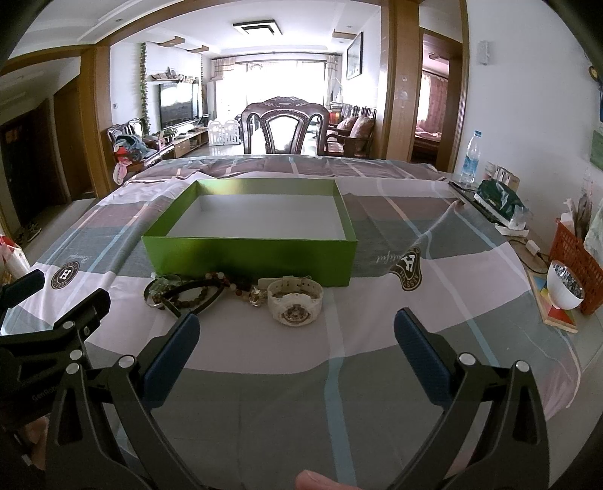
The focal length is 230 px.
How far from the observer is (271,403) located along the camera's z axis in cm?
17.3

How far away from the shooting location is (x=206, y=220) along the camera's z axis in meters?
0.415

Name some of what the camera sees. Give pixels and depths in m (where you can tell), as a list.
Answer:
- water bottle [471, 156]
- white wristwatch [296, 302]: 0.229 m
- white bowl [565, 288]
- carved wooden chair [285, 126]: 1.053 m
- small metal charm [256, 296]: 0.265 m
- orange basket [577, 264]

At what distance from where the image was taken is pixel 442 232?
1.374ft

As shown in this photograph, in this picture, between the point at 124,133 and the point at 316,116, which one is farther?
the point at 124,133

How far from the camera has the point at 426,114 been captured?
4244 mm

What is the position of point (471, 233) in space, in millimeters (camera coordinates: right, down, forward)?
(396, -25, 421)

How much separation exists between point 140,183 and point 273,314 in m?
0.678

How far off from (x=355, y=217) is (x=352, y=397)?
0.345m

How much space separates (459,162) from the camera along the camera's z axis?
959 mm

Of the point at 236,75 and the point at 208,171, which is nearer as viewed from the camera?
the point at 208,171

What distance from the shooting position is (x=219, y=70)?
4.361m

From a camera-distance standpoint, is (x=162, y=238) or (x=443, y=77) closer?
(x=162, y=238)

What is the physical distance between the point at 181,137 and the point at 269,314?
459.7 centimetres

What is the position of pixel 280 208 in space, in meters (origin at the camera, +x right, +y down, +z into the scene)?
(-0.033, -0.069, 0.439)

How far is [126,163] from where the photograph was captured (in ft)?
7.562

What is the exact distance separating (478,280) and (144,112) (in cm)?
444.2

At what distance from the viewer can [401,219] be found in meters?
0.457
